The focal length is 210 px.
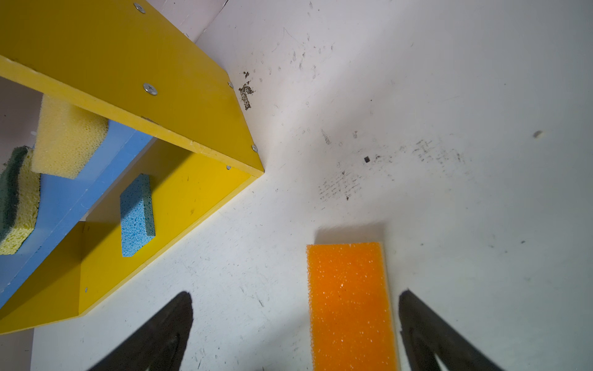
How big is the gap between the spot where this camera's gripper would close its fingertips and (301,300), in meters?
0.137

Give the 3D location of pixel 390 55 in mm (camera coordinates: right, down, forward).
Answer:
(102, -128, 223)

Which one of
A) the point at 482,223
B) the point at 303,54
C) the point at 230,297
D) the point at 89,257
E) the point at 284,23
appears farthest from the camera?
the point at 89,257

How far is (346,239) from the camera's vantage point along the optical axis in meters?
0.207

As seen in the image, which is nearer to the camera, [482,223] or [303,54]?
[482,223]

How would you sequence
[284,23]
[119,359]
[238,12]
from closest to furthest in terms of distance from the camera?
1. [119,359]
2. [284,23]
3. [238,12]

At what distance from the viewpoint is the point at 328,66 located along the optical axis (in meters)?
0.259

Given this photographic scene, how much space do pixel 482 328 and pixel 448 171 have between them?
0.362 ft

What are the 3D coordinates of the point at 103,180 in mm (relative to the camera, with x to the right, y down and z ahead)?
(-165, -3, 178)

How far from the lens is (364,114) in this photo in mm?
224

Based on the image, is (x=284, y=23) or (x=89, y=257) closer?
(x=284, y=23)

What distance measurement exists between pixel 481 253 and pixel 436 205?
43mm

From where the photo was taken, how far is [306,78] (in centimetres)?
27.3

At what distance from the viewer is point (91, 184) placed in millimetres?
178

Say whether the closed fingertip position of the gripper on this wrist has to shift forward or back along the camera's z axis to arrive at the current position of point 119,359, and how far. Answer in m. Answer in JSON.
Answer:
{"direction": "back", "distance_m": 0.035}

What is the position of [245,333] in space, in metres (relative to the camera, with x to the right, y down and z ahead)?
(-0.057, 0.162, 0.241)

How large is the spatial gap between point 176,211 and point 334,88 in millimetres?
289

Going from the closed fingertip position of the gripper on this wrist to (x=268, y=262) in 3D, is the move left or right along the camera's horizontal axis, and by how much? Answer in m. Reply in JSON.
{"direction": "left", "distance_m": 0.032}

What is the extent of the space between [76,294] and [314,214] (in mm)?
550

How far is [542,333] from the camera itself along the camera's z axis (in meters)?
0.135

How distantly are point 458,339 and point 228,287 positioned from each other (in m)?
0.254

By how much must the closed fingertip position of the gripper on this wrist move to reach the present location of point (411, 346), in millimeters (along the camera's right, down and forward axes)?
(47, 12, -10)

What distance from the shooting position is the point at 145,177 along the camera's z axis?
1.264 ft

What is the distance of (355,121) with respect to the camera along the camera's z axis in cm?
22.8

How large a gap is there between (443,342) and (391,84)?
0.697 feet

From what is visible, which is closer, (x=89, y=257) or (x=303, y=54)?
(x=303, y=54)

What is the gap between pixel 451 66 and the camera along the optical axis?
19.2 centimetres
